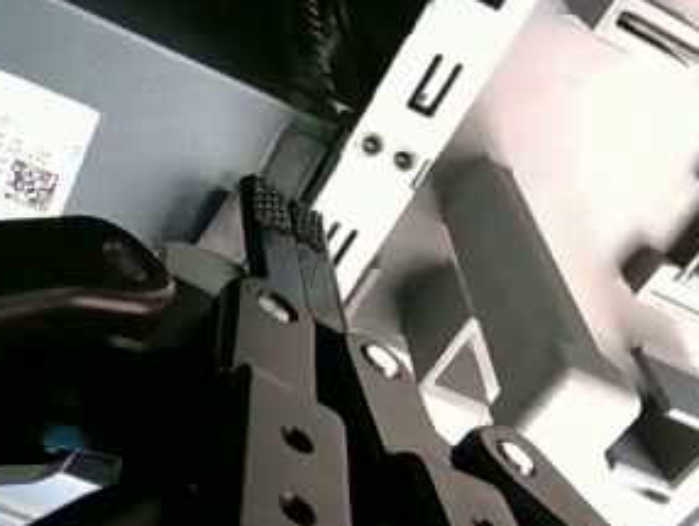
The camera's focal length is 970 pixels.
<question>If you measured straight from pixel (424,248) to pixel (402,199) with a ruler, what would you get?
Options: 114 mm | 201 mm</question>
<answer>201 mm</answer>
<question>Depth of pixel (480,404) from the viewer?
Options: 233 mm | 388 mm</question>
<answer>388 mm</answer>
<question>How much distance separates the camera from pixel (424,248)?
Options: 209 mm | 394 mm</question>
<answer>394 mm</answer>
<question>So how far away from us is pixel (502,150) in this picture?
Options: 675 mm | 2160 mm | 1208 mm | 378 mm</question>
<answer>378 mm</answer>
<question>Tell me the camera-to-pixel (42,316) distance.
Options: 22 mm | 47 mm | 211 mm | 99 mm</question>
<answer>99 mm</answer>
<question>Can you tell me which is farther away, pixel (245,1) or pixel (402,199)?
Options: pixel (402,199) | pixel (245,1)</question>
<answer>pixel (245,1)</answer>
